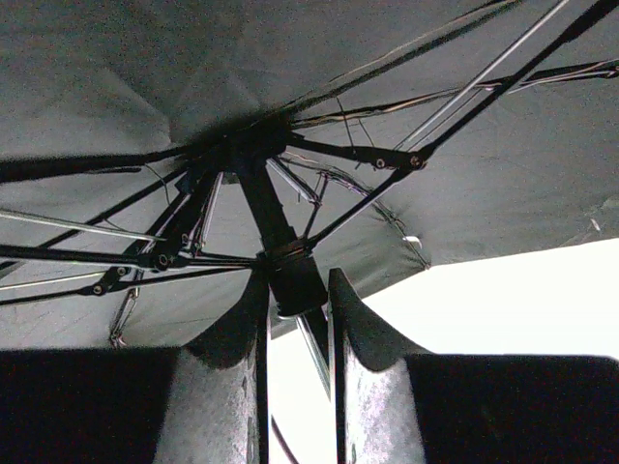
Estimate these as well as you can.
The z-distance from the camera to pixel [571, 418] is 31 millimeters.
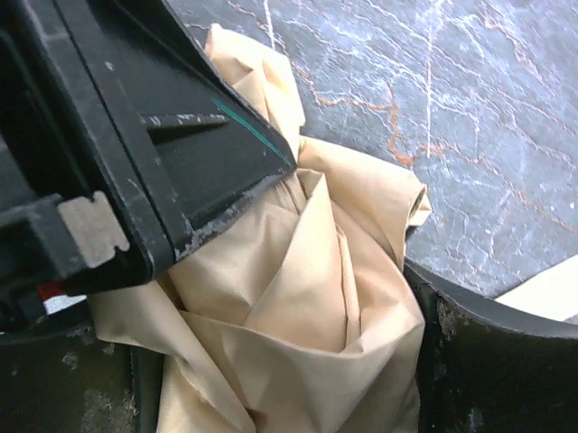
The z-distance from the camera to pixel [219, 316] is 105 millimeters.
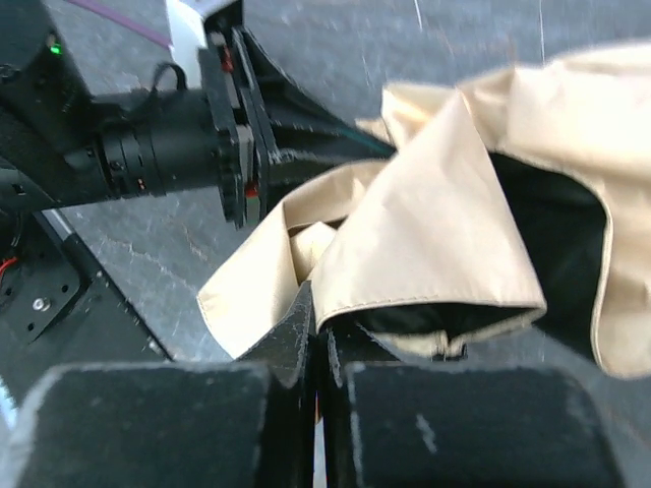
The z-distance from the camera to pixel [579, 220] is 144 millimeters.
